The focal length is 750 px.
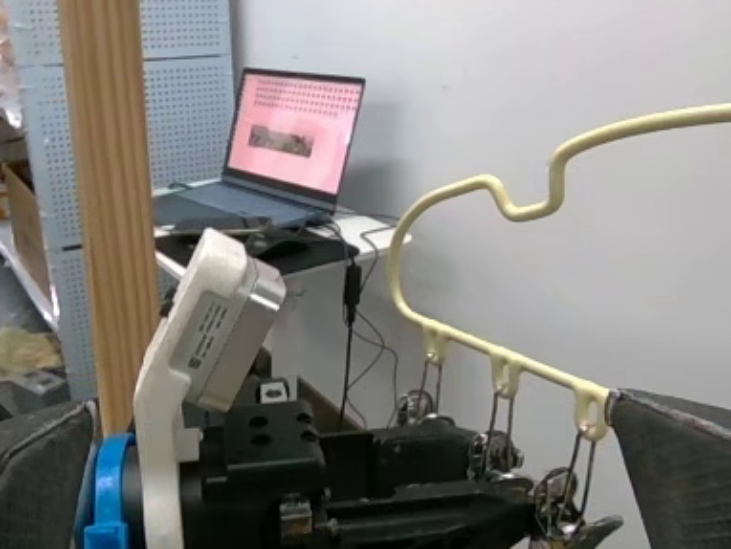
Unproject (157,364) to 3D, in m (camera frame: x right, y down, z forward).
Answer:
(-0.053, 0.023, 0.187)

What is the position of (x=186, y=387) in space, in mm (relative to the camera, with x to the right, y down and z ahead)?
(-47, 30, 190)

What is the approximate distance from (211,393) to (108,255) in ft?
0.977

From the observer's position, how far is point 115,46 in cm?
45.1

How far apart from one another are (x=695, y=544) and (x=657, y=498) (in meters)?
0.010

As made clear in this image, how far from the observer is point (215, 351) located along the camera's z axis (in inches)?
7.50

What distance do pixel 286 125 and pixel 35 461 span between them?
1470 millimetres

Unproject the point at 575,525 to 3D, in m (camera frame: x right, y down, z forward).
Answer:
(0.063, 0.076, 0.227)

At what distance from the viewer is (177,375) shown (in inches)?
7.41

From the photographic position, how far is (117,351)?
0.484 m

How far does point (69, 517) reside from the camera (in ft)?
0.304

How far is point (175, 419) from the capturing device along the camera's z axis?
7.52 inches

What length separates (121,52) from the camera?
457 millimetres

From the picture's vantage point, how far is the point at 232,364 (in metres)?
0.194

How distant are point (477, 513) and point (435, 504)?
1.2 cm

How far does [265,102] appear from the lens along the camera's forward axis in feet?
5.060
